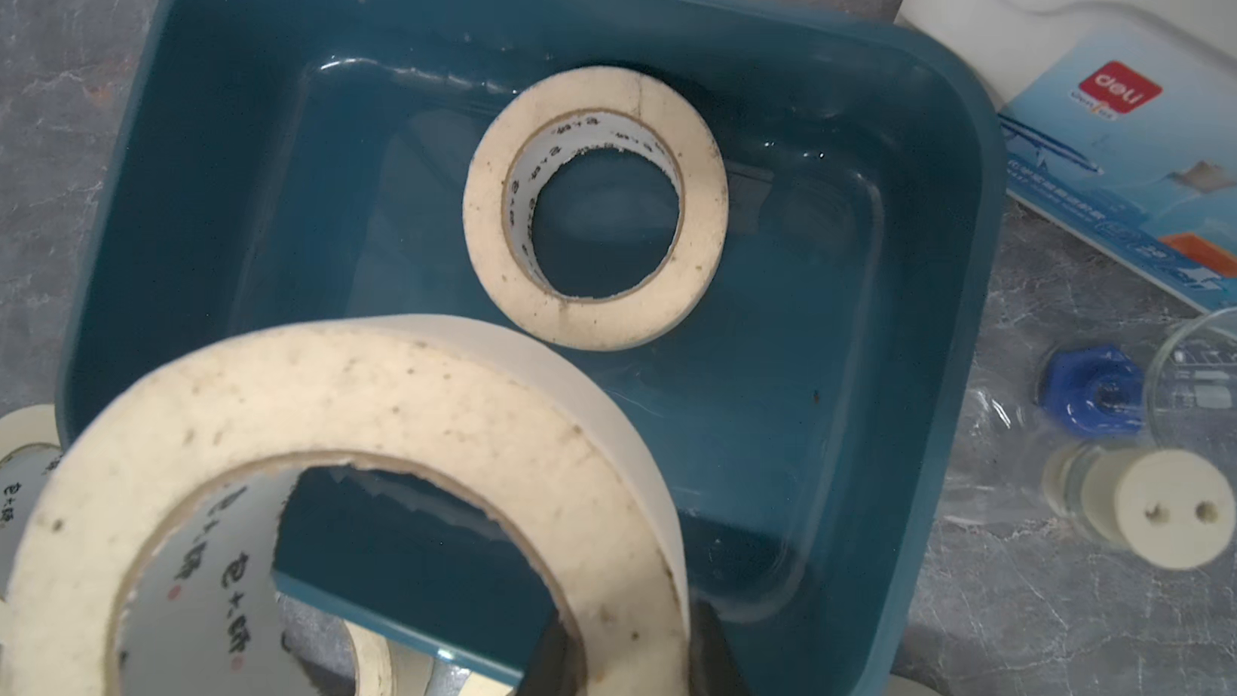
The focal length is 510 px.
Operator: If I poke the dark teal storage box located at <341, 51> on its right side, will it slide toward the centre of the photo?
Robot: No
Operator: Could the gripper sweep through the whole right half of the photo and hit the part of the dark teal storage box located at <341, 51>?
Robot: No
